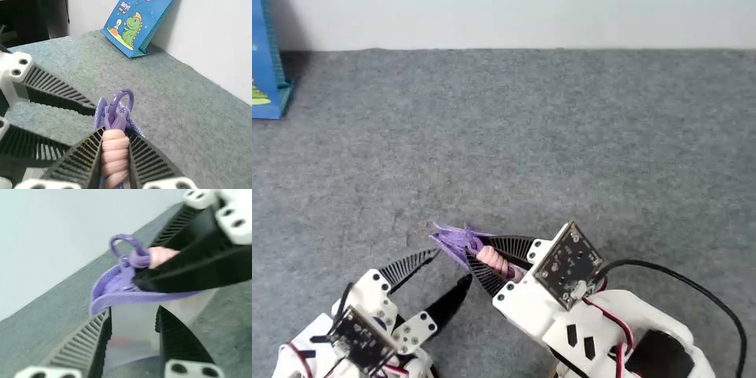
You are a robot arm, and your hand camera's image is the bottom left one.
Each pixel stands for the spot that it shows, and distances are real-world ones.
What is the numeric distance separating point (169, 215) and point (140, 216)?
0.121m

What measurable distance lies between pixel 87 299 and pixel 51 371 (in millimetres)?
400

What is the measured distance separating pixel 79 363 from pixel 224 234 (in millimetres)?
94

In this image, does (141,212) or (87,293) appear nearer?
(87,293)

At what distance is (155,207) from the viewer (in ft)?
2.279

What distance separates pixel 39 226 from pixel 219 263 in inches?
19.36

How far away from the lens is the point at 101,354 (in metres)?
0.098

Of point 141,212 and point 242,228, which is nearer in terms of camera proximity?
point 242,228

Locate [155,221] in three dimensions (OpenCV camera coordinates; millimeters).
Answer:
(120, -243, 699)

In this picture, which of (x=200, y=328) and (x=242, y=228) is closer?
(x=242, y=228)

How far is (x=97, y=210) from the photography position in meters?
0.554

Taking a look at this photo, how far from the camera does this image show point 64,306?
465 millimetres

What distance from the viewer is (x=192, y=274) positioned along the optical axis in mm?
98

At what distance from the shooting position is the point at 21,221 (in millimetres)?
443

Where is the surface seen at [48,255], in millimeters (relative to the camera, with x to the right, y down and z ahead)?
(-221, -78, 512)

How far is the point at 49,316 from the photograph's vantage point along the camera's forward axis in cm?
45.3

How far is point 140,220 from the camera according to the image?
671mm

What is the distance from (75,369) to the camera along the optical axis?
0.075 meters

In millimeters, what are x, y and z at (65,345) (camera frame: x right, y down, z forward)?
(-30, 31, 90)

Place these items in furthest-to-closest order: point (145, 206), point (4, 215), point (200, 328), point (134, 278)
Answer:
1. point (145, 206)
2. point (4, 215)
3. point (200, 328)
4. point (134, 278)

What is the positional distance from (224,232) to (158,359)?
0.833ft

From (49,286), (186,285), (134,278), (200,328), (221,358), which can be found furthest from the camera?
(49,286)
